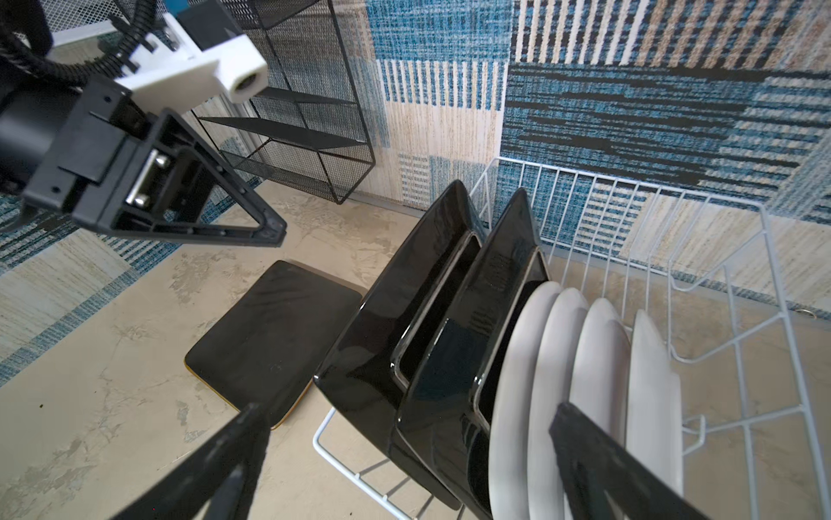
How far ahead of your fingertips is the black plate at x=446, y=410, counting only the way the gripper faces? Use a full sentence.
Answer: The remaining forward travel before the fingers are even with the black plate at x=446, y=410 is 56 mm.
how much to nudge the hand left or right for the black plate at x=446, y=410
Use a full sentence.
Answer: Measured sideways from the fingers, the position of the black plate at x=446, y=410 is 20 mm right.
